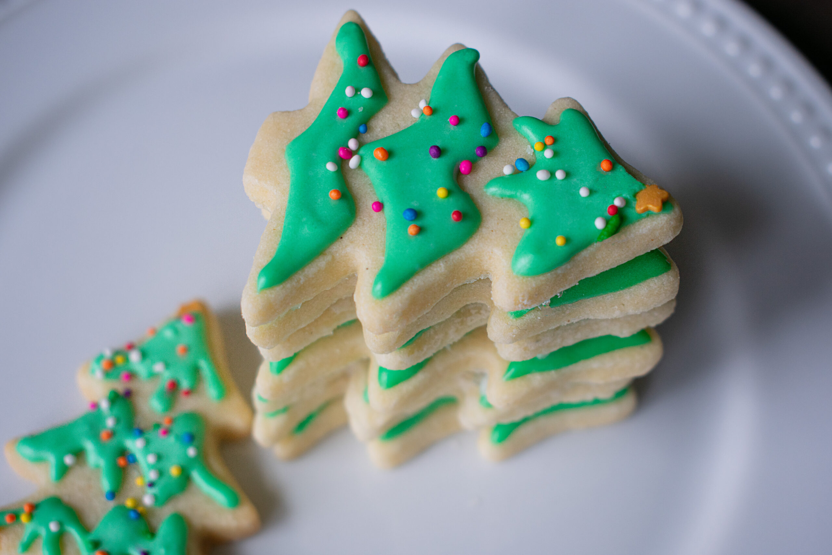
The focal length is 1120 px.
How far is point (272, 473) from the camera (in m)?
0.26
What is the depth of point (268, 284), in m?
0.21
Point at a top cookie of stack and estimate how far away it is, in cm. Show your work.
Location: (445, 218)
Edges: (245, 185), (668, 258)
Size in pixels = sqrt((668 - 245)^2 + (258 - 185)^2) = 429 px
Real size: about 8.2 cm
Depth = focal length * real size / size in pixels = 1120 * 8.2 / 429 = 21.4 cm
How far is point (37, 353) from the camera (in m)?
0.27
